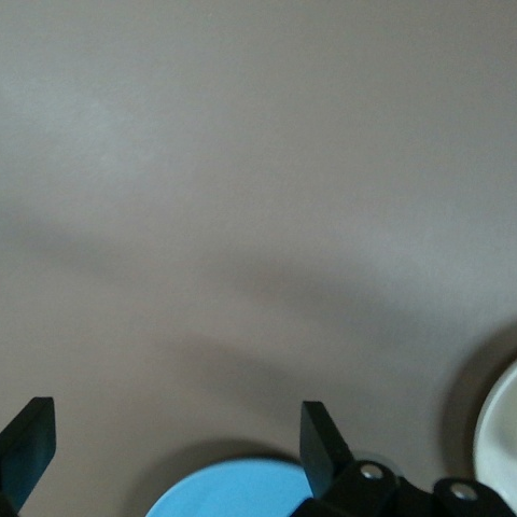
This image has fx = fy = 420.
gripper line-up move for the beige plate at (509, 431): right 24.9 centimeters, down 8.3 centimeters
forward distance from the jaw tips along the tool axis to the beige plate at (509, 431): 15.4 centimeters
